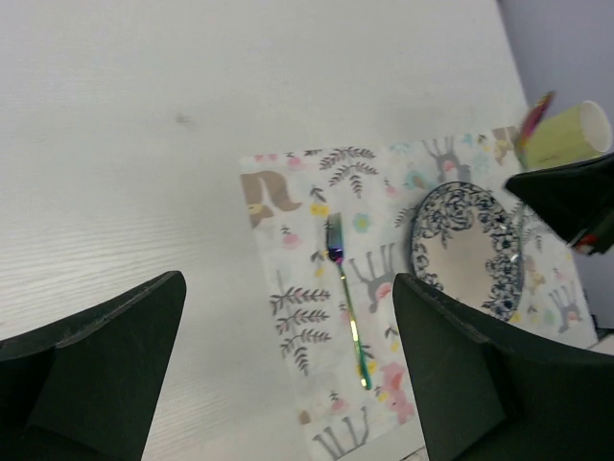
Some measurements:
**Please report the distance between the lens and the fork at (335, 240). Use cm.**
~45.1 cm

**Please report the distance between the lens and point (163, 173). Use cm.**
~38.4 cm

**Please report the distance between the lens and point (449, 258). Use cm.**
~51.9 cm

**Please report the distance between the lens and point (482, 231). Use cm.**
~55.5 cm

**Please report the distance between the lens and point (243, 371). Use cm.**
~38.3 cm

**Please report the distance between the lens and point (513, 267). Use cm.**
~56.4 cm

